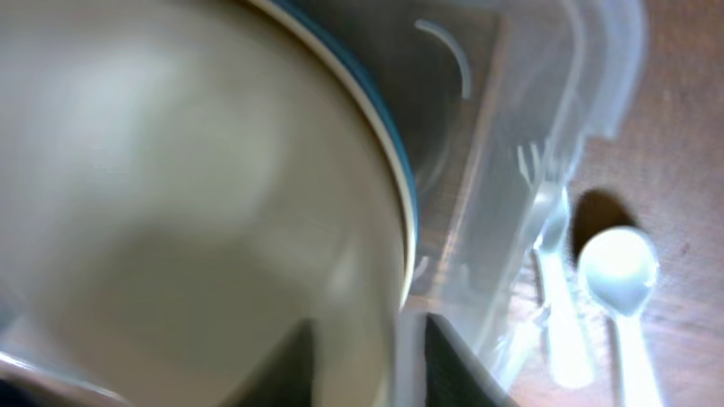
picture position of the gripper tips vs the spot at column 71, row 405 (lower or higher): higher
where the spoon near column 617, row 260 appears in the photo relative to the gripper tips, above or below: above
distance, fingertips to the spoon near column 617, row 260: 15.4 cm
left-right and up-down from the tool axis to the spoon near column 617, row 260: right 12.8 cm, then down 3.0 cm
